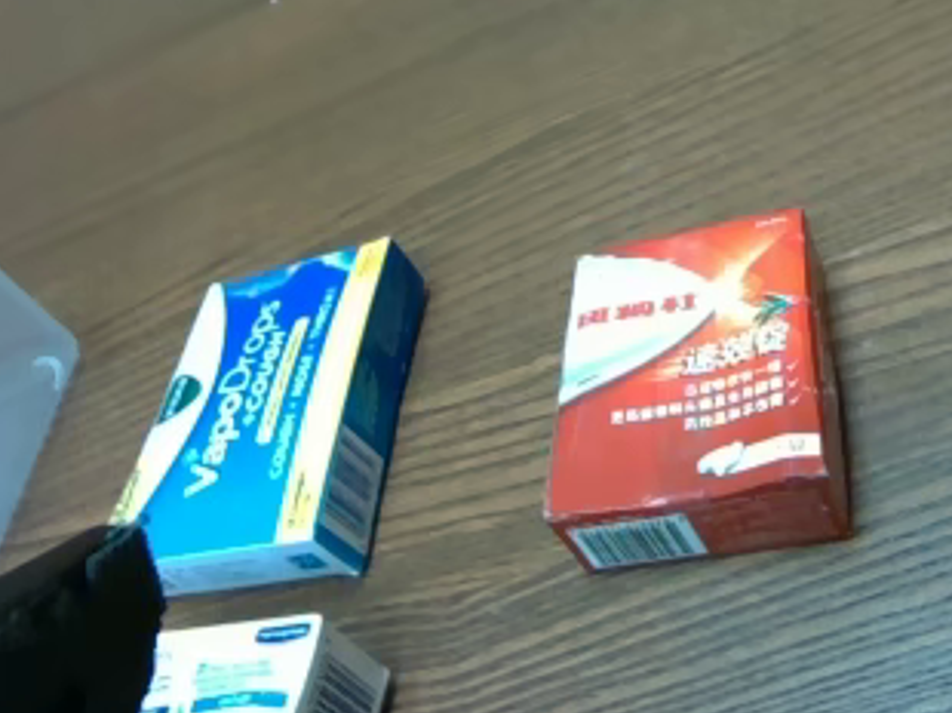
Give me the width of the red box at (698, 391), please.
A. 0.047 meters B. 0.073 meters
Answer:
B. 0.073 meters
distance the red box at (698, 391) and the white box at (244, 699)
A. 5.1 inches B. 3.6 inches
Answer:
A. 5.1 inches
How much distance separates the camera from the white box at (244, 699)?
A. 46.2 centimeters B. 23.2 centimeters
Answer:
B. 23.2 centimeters
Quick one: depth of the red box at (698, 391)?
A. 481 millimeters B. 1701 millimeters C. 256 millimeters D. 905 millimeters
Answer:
C. 256 millimeters
